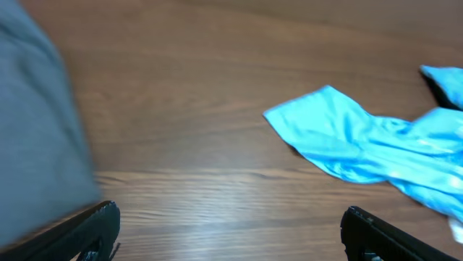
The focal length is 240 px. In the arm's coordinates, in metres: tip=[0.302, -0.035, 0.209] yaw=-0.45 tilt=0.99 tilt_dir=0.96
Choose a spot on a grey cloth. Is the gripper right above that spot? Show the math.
Grey cloth: pixel (48, 187)
Going straight down, the gripper lands at: (187, 245)
Offset right in the image ≈ -0.144 m
Offset up in the image ≈ 0.046 m
Image right, in the arm's axes = (cos(yaw), sin(yaw)) = (cos(-0.45), sin(-0.45)) = (0.900, -0.435)
Image up, in the arm's axes = (-sin(yaw), cos(yaw)) = (0.435, 0.900)
Move = offset right * image right + offset up * image up = -0.144 * (0.900, -0.435) + 0.046 * (0.435, 0.900) = (-0.110, 0.104) m
Target = tip + move = (0.302, -0.035) + (-0.110, 0.104) = (0.192, 0.069) m
Length of the move = sqrt((-0.110)^2 + 0.104^2) = 0.151 m
Lined up (within 0.02 m)? 0.151 >= 0.02, so no
